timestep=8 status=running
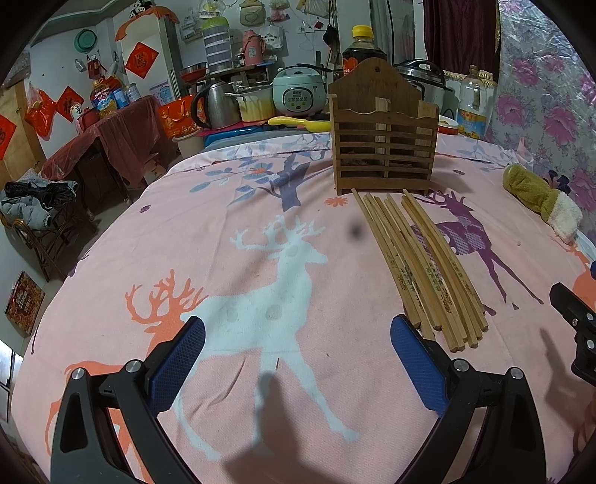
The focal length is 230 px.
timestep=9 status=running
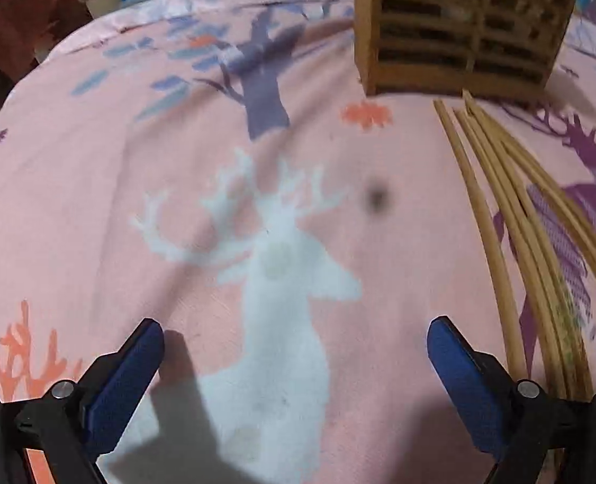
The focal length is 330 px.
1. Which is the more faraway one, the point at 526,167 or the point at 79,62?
the point at 79,62
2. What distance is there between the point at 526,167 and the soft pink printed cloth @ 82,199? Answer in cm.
25.2 cm
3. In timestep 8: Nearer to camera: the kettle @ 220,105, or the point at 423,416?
the point at 423,416
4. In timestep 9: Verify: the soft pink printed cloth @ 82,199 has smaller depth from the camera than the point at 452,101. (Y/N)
Y
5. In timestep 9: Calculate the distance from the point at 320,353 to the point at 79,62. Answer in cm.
38.2 cm
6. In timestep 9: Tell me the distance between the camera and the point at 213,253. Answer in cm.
13.2 cm
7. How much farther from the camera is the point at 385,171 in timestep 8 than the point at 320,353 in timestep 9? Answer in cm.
17.1 cm
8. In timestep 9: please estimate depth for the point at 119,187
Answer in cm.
15.3 cm
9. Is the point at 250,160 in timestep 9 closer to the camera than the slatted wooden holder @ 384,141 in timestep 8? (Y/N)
Y
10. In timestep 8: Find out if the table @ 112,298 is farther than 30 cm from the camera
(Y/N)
N
